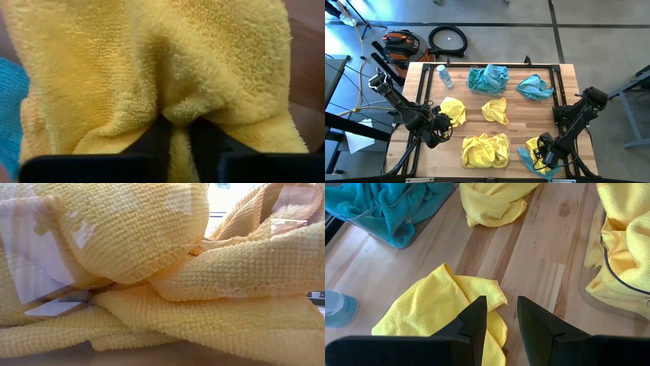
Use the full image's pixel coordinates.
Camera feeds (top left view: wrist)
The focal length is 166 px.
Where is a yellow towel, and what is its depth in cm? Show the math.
Pixel: (153, 66)
Edges: (30, 81), (289, 71)
Size in pixels = √((289 − 30)² + (81 − 71)²) = 259 px
Physical size ≈ 13.2 cm
Distance = focal length × physical size / size in pixels = 166 × 13.2 / 259 = 8.5 cm
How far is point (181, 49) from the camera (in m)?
0.076
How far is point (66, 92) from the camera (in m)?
0.087
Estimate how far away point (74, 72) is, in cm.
8.8
